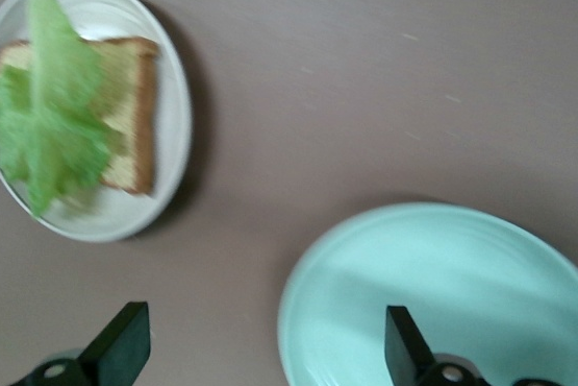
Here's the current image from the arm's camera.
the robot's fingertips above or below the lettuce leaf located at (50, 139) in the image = below
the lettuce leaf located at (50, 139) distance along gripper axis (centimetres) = 14.0
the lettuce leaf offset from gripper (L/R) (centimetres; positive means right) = -16.9
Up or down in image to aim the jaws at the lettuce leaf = up
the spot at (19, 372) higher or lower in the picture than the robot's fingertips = lower
